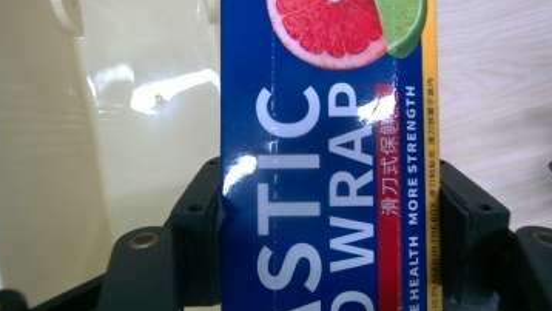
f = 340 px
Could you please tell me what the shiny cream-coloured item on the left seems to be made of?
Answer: It seems to be made of glossy plastic.
From the camera, how far is the surface at (x=175, y=45)?
Answer: about 34.9 centimeters
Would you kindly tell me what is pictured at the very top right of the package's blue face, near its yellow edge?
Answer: A piece of lime
Taking the surface at (x=265, y=197) as the closer one, how much farther is the surface at (x=532, y=220)?
Answer: about 34.5 centimeters
Find the distance between the surface at (x=460, y=242) and the camera.
Answer: about 7.1 centimeters
Check whether the surface at (x=182, y=160) lies at a greater depth than the box @ (x=326, y=163). Answer yes or no.
Answer: yes
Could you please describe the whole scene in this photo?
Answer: A blue box of plastic food wrap, printed with pictures of citrus fruit, is in the middle of the view between two black gripper fingers. To the left is a shiny cream-coloured surface that looks like part of a bin or tray, and to the right is a pale surface with a wood-grain look.
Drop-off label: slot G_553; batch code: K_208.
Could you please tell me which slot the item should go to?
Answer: Slot G_553
